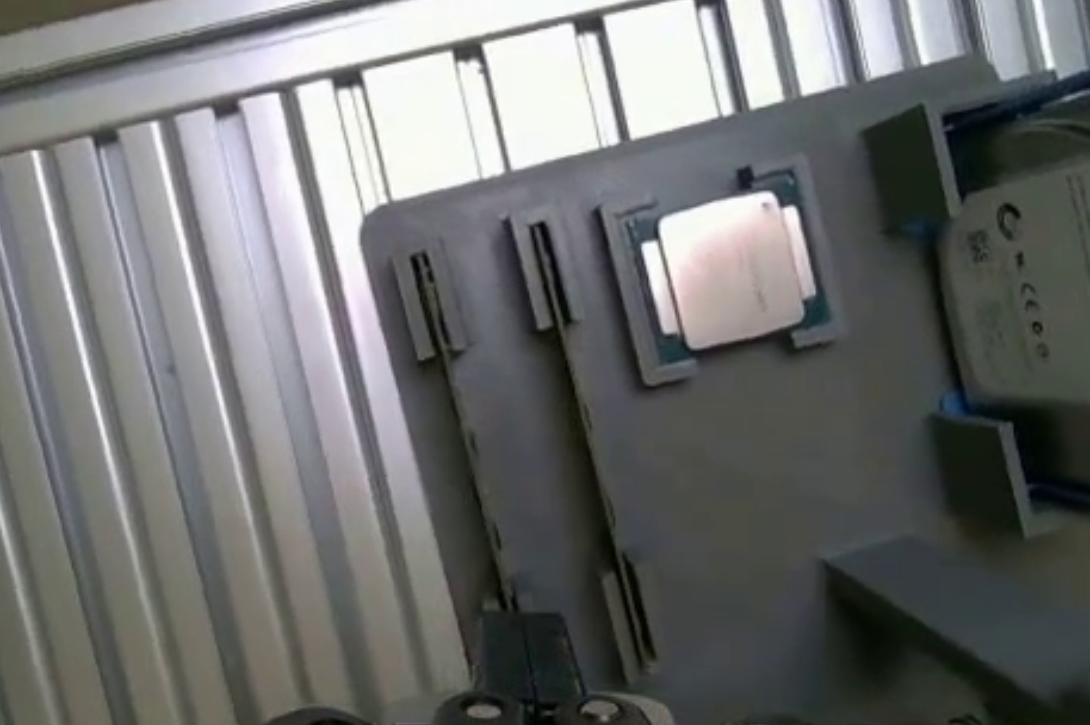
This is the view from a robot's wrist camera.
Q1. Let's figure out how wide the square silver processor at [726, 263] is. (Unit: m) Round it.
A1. Somewhere near 0.05 m.

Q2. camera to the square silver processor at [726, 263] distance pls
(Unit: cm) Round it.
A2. Roughly 28 cm from the viewpoint.

